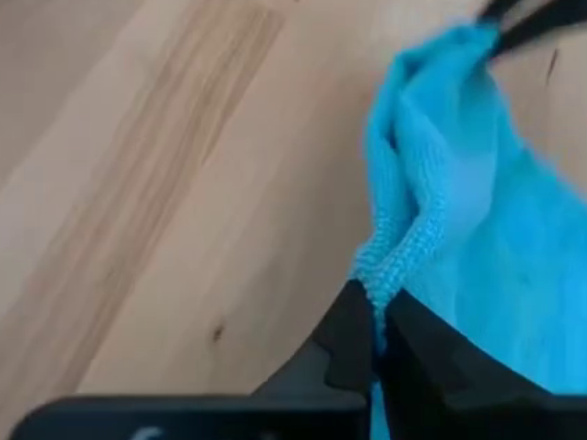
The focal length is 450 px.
Taking depth into account, pixel (x=150, y=39) and pixel (x=262, y=63) are 41 millimetres apart.
The distance of pixel (x=54, y=356) from pixel (x=165, y=362) is about 29 millimetres.
The distance of pixel (x=337, y=218) from pixel (x=464, y=365) is about 109 millimetres.
Of the two, pixel (x=464, y=365) and pixel (x=54, y=356), the one nearest the camera is pixel (x=464, y=365).
Looking through the camera, pixel (x=243, y=357) is about 144 millimetres away.
